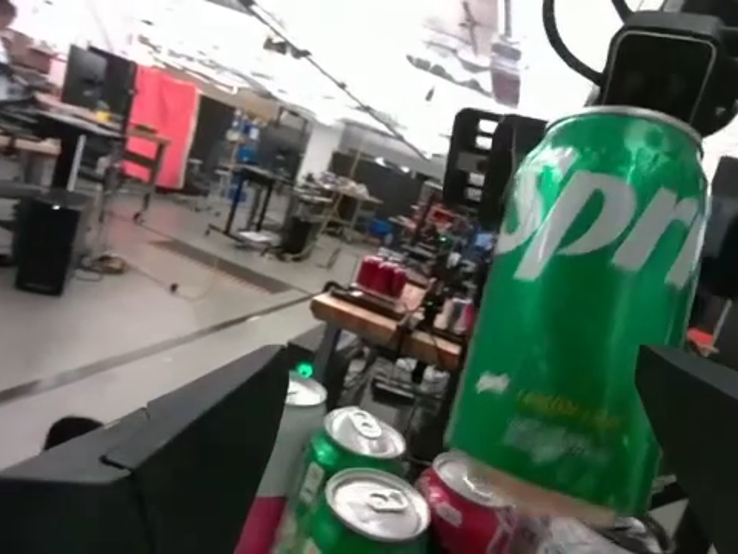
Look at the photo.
I'd like the distance from the camera to the point at column 263, row 239. Tell me briefly.
Answer: Estimated at 606 cm.
I'd like the distance from the camera to the point at column 671, row 450. Tell me briefly.
Answer: Estimated at 9 cm.
I'd like the distance from the camera to the point at column 13, row 410. Tell me briefly.
Answer: Estimated at 214 cm.
I'd like the distance from the camera to the point at column 508, row 93. Tell me briefly.
Answer: Estimated at 523 cm.
I'd like the distance from the camera to the point at column 166, row 270. Tell me briefly.
Answer: Estimated at 452 cm.
I'd like the distance from the camera to the point at column 223, row 214. Tell me briefly.
Answer: Estimated at 620 cm.
How far is it from the point at column 263, row 239 over to the point at column 13, row 410? Tell me briefly.
Answer: My estimate is 404 cm.
